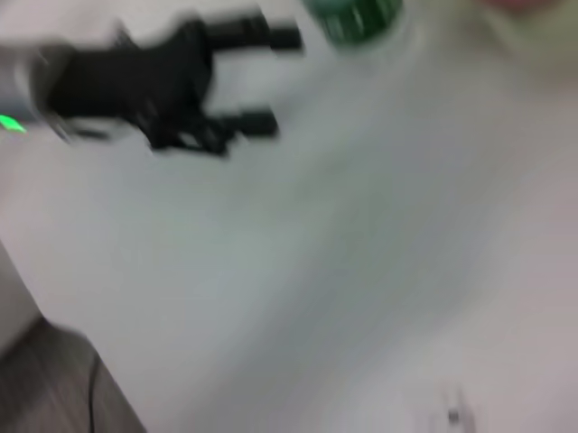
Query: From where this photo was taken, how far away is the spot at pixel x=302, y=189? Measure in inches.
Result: Maybe 16.0 in.
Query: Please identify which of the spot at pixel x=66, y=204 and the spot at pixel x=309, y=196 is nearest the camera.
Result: Closer: the spot at pixel x=309, y=196
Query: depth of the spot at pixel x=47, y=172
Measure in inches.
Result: Somewhere near 21.6 in.
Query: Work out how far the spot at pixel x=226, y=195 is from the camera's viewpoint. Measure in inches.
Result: I'd say 17.2 in.
